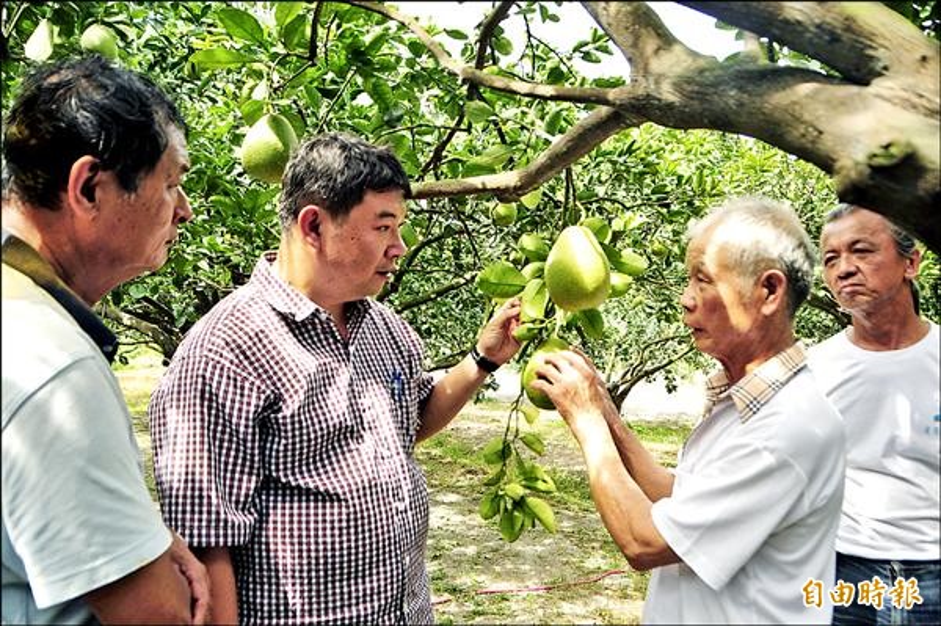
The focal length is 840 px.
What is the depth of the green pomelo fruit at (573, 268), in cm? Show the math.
Edge pixels: (577, 225), (577, 312)
Physical span ≈ 17.4 cm
Span in the image = 312 - 225 = 87 px
Depth = focal length * physical span / span in the image = 840 * 17.4 / 87 = 168.0 cm
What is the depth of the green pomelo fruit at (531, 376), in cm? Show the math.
Edge pixels: (553, 337), (537, 408)
Physical span ≈ 16.2 cm
Span in the image = sqrt((553 - 537)^2 + (408 - 337)^2) = 73 px
Depth = focal length * physical span / span in the image = 840 * 16.2 / 73 = 186.4 cm
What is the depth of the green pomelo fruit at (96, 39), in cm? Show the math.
Edge pixels: (80, 37), (118, 49)
Physical span ≈ 9.6 cm
Span in the image = sqrt((118 - 80)^2 + (49 - 37)^2) = 40 px
Depth = focal length * physical span / span in the image = 840 * 9.6 / 40 = 201.6 cm
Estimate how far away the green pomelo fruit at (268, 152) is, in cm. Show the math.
Edge pixels: (282, 115), (253, 178)
Physical span ≈ 16.3 cm
Span in the image = sqrt((282 - 253)^2 + (178 - 115)^2) = 69 px
Depth = focal length * physical span / span in the image = 840 * 16.3 / 69 = 198.4 cm
